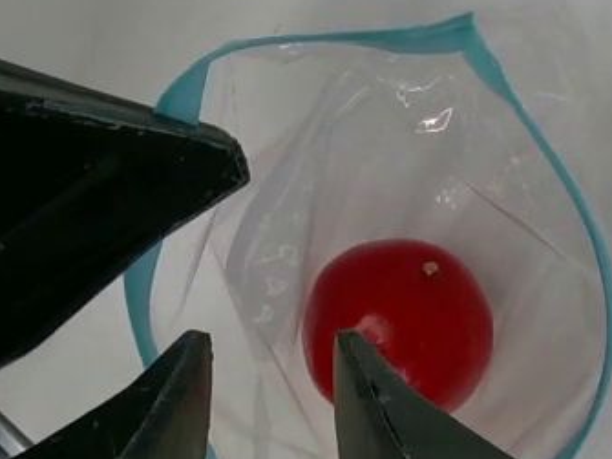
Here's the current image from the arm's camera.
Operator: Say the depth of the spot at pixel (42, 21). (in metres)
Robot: 0.428 m
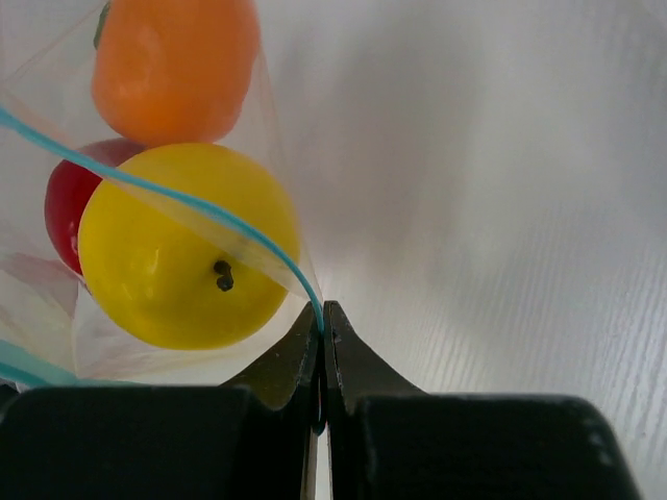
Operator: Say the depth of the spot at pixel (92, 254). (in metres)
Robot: 0.127 m
